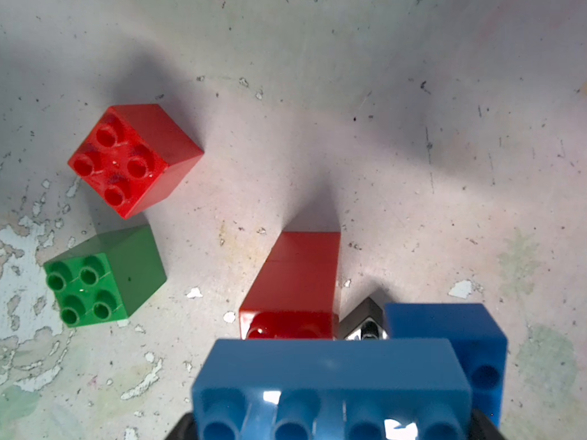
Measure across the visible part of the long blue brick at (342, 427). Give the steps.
Actual span ≈ 5.6 cm
Edges: (198, 427), (467, 427)
Span in the image = 467 − 198 = 269 px
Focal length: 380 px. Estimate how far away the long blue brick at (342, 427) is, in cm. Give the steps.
Distance = focal length × actual span ÷ span in the image = 380 × 5.6 ÷ 269 = 7.9 cm
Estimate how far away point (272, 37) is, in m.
0.182
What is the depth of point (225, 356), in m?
0.085
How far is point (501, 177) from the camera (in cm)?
18.8
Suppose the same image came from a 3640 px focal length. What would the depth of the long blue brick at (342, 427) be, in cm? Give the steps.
Distance = focal length × actual span ÷ span in the image = 3640 × 5.6 ÷ 269 = 75.8 cm
